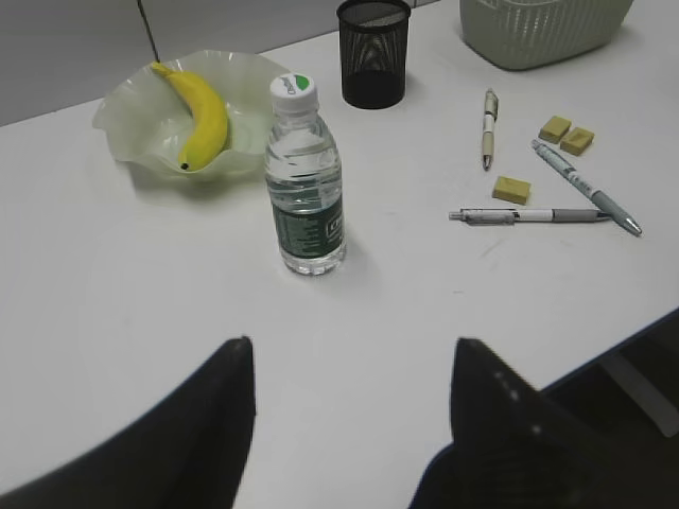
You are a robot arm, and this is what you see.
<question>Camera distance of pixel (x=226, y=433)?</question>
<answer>approximately 9.7 cm</answer>
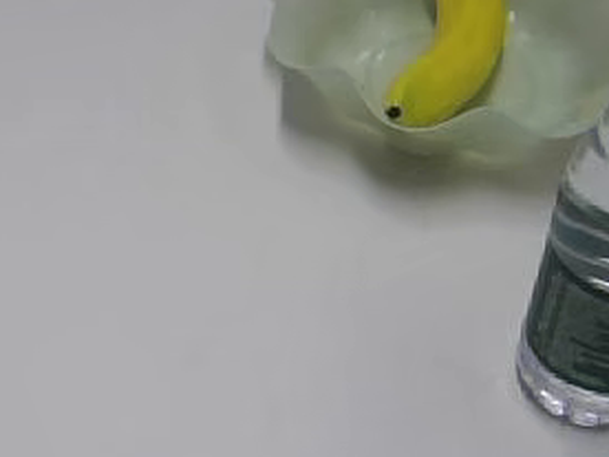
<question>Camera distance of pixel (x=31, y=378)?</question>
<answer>approximately 44.5 cm</answer>
